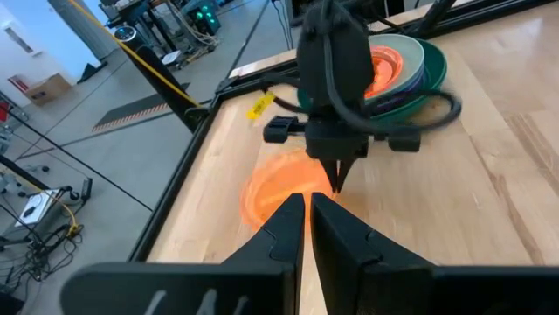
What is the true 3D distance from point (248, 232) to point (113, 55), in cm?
~751.4 cm
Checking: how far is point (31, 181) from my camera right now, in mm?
~2576 mm
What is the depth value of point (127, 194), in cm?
~228.3 cm
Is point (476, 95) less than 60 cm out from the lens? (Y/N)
Y
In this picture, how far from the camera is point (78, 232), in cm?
~227.8 cm
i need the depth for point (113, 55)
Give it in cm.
~640.2 cm
